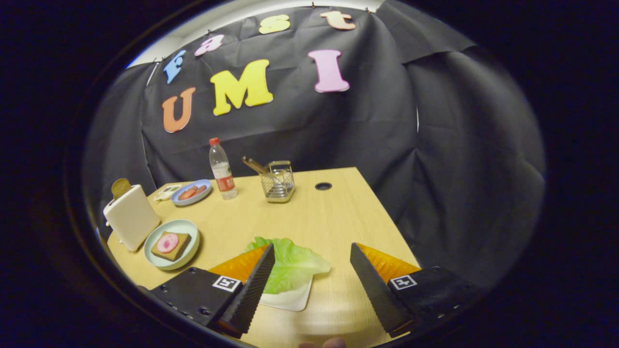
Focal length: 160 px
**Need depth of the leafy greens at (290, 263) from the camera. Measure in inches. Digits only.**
8.0

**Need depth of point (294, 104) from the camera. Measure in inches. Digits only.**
26.3

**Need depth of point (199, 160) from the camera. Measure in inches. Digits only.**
29.7

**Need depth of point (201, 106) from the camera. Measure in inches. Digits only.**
25.3

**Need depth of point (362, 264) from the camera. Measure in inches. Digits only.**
4.2

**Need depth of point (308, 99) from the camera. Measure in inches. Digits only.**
25.9

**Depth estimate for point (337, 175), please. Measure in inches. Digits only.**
22.6

